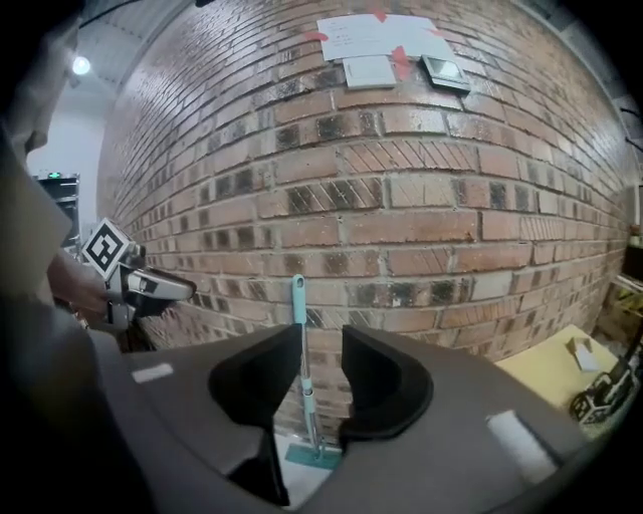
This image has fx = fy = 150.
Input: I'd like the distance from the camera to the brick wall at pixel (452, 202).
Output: 20.2 centimeters
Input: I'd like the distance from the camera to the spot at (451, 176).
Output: 19.3 centimeters
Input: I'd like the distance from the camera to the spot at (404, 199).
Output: 22.2 centimeters
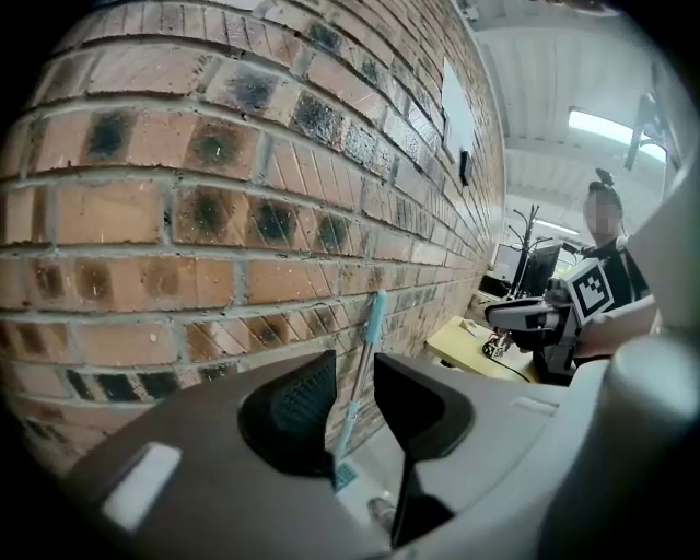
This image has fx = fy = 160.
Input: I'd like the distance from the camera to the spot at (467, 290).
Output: 116.9 centimeters
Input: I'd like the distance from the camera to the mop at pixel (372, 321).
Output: 28.7 centimeters
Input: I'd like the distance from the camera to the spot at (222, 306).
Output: 13.4 centimeters
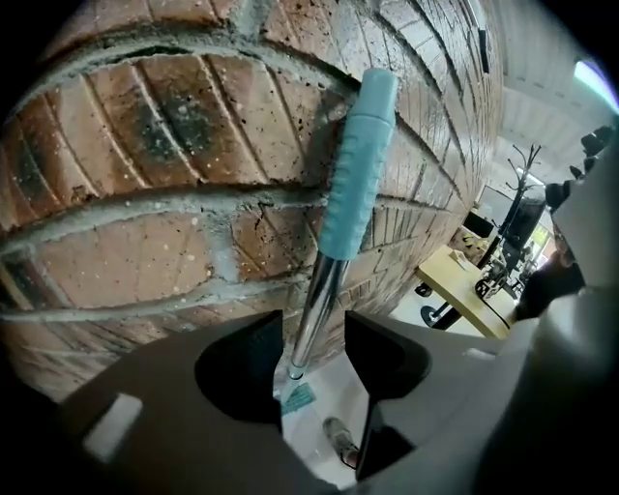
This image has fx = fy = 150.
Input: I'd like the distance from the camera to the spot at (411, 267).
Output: 40.6 centimeters
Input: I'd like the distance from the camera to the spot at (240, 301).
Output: 9.4 centimeters
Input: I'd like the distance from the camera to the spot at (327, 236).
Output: 8.3 centimeters
